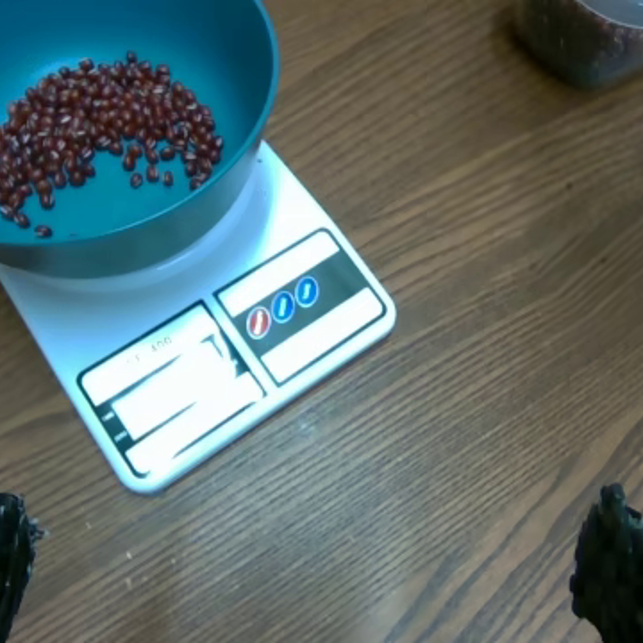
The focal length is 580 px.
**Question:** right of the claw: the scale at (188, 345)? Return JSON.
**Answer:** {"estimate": false}

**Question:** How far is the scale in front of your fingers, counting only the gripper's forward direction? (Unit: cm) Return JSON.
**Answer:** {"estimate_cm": 16.7}

